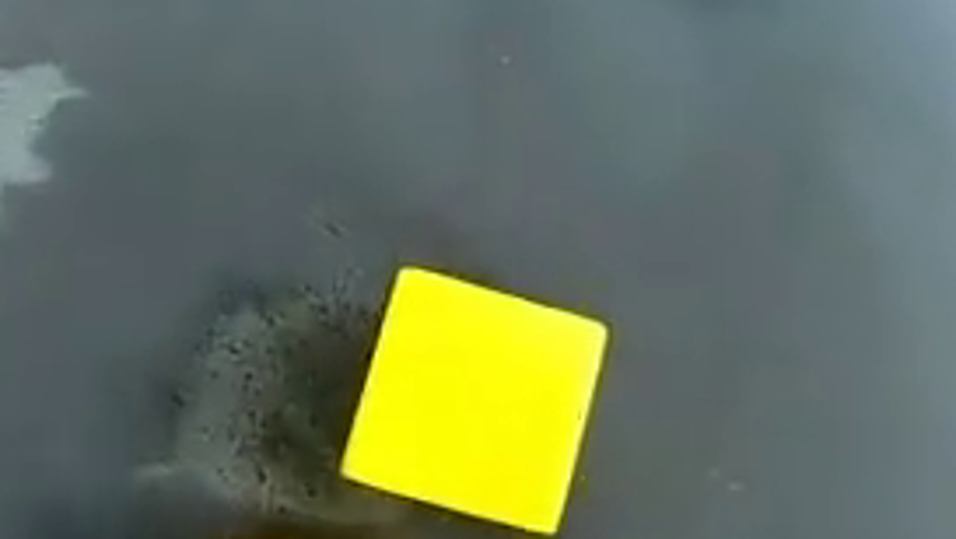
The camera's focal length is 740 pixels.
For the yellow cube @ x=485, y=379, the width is 3.0 centimetres.
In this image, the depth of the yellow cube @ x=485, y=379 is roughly 9.7 centimetres.
